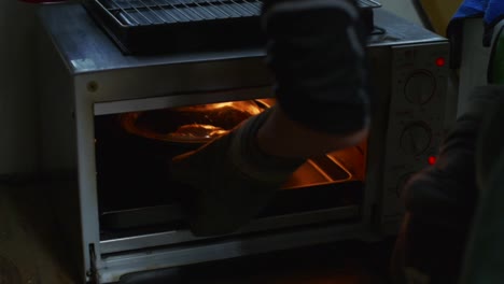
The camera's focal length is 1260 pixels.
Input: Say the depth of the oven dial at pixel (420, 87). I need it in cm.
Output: Around 164.2 cm.
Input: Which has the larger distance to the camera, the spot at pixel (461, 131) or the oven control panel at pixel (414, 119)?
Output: The oven control panel at pixel (414, 119).
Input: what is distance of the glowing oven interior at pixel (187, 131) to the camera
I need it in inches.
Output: Around 66.9 in.
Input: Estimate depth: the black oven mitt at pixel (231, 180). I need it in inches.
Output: Around 60.2 in.
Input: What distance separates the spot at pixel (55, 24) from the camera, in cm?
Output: Around 172.8 cm.
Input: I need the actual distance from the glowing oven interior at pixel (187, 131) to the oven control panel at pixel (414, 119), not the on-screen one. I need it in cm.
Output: Around 30.4 cm.
